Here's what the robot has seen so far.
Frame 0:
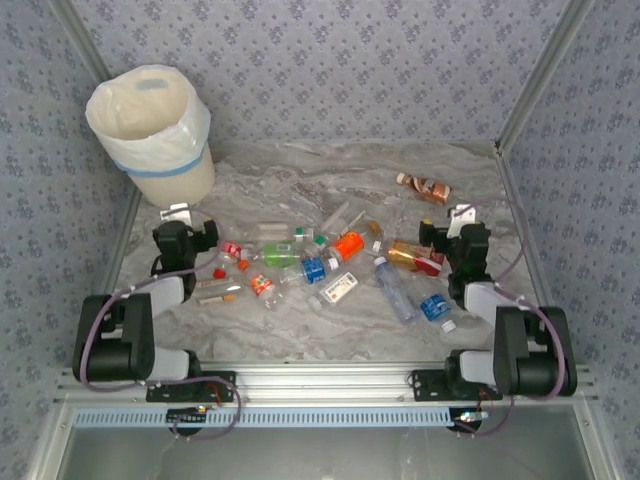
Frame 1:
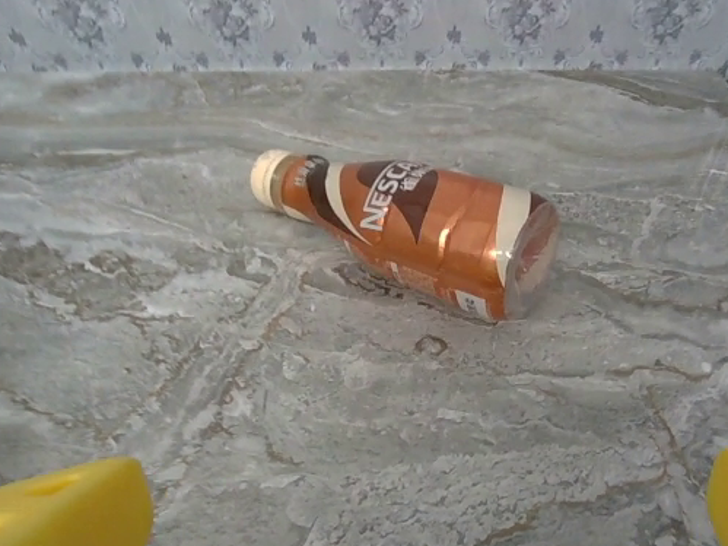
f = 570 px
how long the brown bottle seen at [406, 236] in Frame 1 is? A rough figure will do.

It's 6 in long.

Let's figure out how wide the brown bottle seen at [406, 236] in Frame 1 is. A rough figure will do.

2 in

